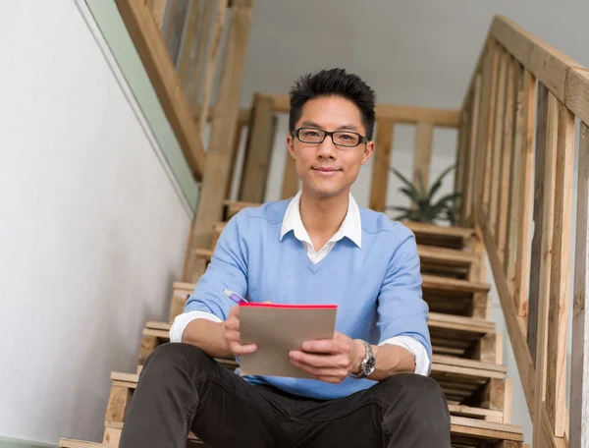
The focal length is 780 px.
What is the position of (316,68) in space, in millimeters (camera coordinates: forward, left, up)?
(4879, -139, 976)

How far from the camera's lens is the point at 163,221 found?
2.79 m

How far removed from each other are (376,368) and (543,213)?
0.77 metres

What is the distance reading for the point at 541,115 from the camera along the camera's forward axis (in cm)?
205

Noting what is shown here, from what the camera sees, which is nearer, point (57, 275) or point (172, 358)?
point (172, 358)

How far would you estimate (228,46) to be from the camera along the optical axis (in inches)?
146

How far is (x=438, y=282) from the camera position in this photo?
2.63 m

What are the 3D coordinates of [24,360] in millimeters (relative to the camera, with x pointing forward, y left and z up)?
(1630, 567, -285)

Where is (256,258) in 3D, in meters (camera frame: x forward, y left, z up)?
(1.70, 0.08, -0.08)

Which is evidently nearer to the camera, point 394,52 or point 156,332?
point 156,332

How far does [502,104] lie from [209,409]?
6.69ft

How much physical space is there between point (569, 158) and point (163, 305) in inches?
63.6

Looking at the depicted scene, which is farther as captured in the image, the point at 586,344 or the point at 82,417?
the point at 82,417

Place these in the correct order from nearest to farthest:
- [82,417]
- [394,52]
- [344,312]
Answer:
[344,312]
[82,417]
[394,52]

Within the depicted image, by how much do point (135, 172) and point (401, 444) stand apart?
1407mm

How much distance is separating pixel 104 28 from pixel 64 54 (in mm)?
288

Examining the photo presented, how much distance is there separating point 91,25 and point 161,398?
1.03m

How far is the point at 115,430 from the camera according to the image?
1.87m

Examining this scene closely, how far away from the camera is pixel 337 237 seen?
5.51ft

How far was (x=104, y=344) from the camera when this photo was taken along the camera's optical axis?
2.20m

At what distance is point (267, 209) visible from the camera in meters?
1.78

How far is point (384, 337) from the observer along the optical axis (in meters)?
1.52

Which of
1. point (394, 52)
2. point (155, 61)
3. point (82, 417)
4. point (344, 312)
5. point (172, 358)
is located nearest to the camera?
point (172, 358)
